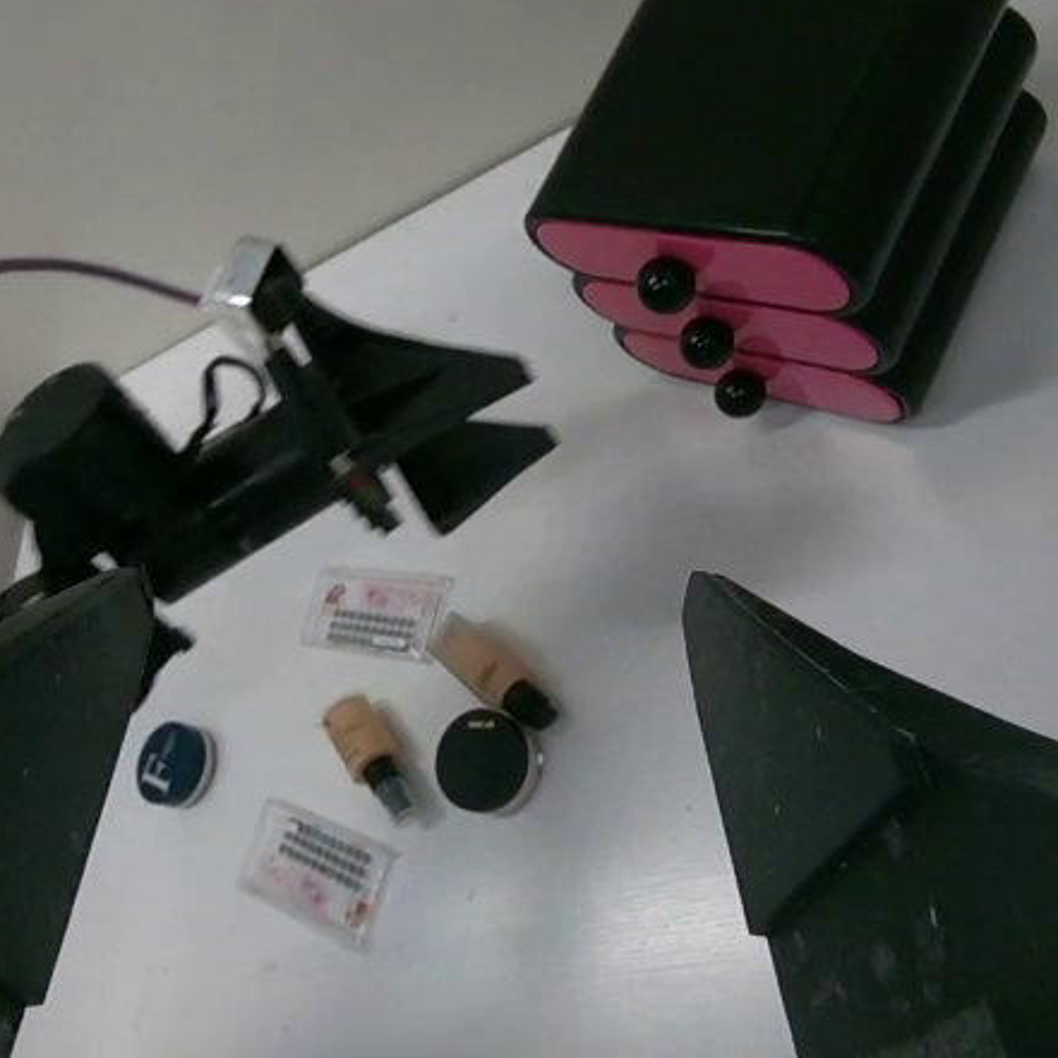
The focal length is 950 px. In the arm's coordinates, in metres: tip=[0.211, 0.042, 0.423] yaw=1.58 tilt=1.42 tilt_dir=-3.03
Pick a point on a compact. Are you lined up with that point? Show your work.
Compact: pixel (488, 756)
Going straight down, the gripper lands at: (929, 870)
Error right in the picture ≈ -0.227 m
Error up in the picture ≈ 0.076 m
Picture right, in the arm's axes = (cos(yaw), sin(yaw)) = (cos(1.58), sin(1.58)) = (-0.009, 1.000)
Picture up, in the arm's axes = (-sin(yaw), cos(yaw)) = (-1.000, -0.009)
Move = error right × picture right + error up × picture up = -0.227 × (-0.009, 1.000) + 0.076 × (-1.000, -0.009) = (-0.074, -0.228) m
Target = tip + move = (0.211, 0.042) + (-0.074, -0.228) = (0.137, -0.186) m
Distance to move = √((-0.074)² + (-0.228)²) = 0.240 m
Lined up (within 0.02 m)? 0.240 ≥ 0.02, so no
